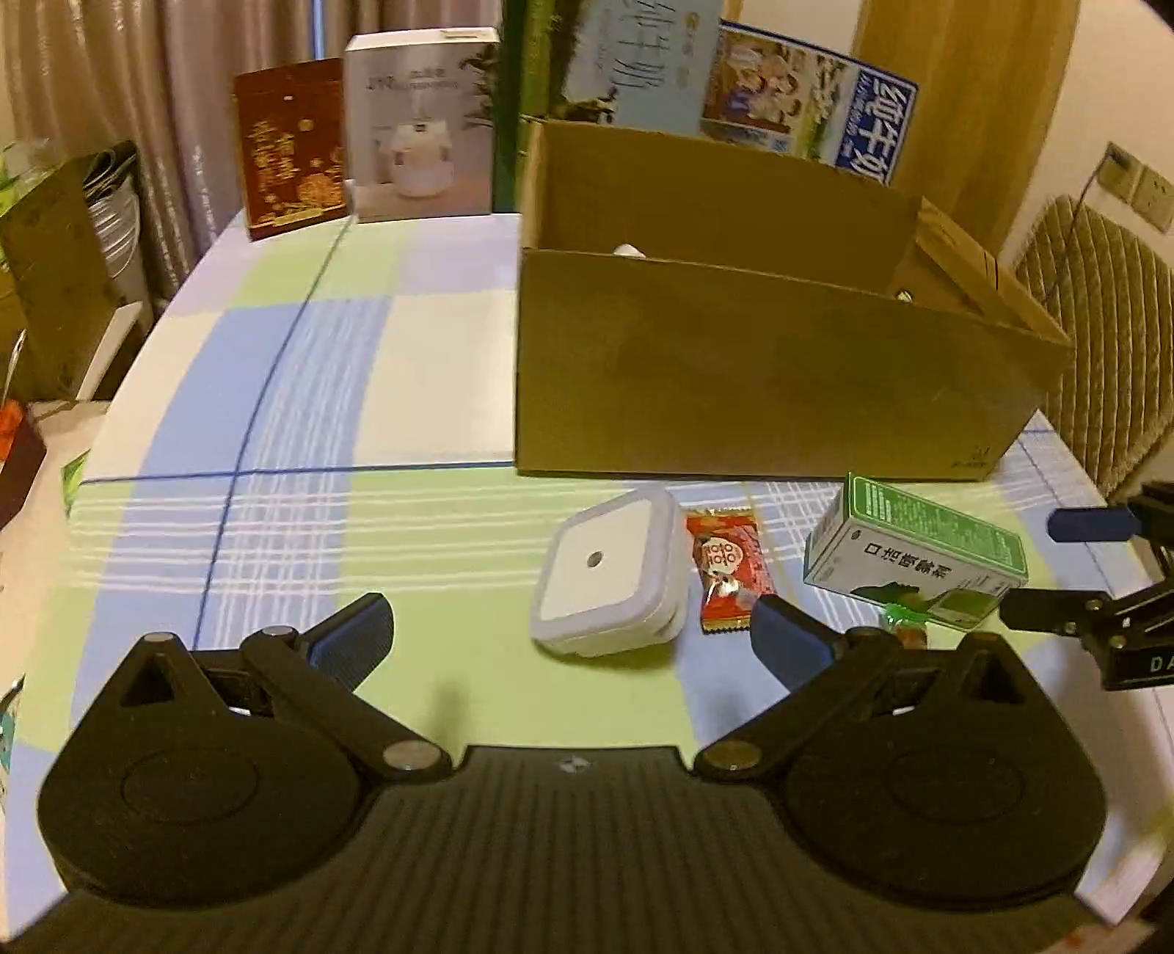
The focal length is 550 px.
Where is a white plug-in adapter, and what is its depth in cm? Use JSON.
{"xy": [608, 577], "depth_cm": 20.1}
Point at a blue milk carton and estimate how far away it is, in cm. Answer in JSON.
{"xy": [815, 114], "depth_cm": 48.1}
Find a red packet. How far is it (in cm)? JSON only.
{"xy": [290, 180], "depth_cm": 42.0}
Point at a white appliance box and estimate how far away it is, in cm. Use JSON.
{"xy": [422, 124], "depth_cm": 41.3}
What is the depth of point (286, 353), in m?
0.340
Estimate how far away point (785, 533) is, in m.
0.283
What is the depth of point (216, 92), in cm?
91.5
